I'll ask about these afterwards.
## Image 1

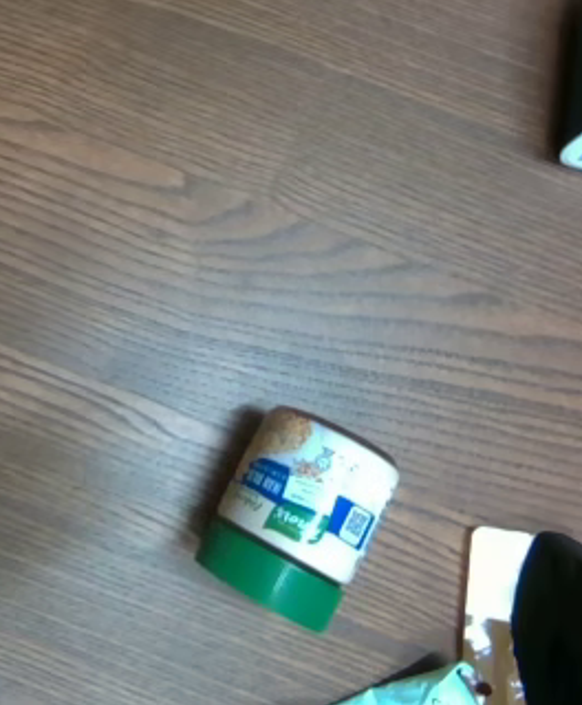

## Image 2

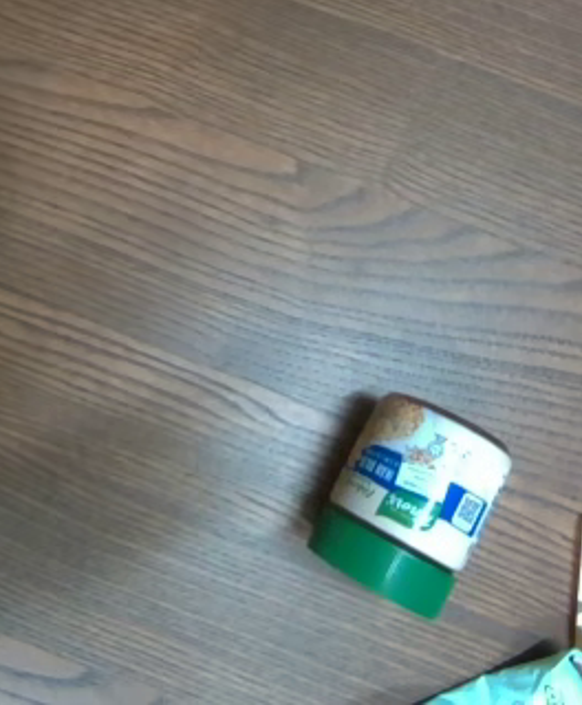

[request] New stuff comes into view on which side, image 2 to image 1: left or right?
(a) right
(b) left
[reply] a
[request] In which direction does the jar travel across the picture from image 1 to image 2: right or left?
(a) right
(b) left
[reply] a
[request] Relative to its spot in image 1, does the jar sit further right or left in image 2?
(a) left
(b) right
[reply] b
